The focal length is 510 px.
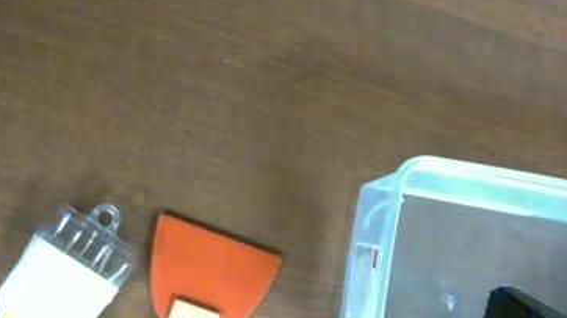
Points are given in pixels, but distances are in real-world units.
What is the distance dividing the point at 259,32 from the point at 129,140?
0.440ft

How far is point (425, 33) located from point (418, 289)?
20.9 centimetres

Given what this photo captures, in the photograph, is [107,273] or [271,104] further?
[271,104]

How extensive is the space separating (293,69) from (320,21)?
4.8 centimetres

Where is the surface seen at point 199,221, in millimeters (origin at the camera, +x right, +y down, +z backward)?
(-64, 47, -382)

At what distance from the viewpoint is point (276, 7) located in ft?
1.350

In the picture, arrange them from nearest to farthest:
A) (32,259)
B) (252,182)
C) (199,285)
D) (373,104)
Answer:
(32,259) → (199,285) → (252,182) → (373,104)

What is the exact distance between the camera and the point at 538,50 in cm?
45.3

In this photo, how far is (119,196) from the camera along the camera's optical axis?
37.3 cm

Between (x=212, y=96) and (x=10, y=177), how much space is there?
0.529ft

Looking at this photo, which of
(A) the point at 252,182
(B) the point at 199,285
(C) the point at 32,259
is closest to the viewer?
(C) the point at 32,259

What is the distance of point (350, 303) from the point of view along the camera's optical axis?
37.0 centimetres

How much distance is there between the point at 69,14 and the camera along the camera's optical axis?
0.380 m

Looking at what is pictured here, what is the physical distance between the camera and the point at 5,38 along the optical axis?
0.368m

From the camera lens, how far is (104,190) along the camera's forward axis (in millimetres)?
371

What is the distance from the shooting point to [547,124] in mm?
447

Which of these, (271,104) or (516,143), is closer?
(271,104)

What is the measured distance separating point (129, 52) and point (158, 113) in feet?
0.176

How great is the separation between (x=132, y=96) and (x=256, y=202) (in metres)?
0.125

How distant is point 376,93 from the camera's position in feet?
1.377

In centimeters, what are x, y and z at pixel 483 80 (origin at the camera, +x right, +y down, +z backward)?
(16.8, -6.7, -44.0)

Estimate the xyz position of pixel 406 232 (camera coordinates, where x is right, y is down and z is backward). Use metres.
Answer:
(0.096, 0.058, -0.412)
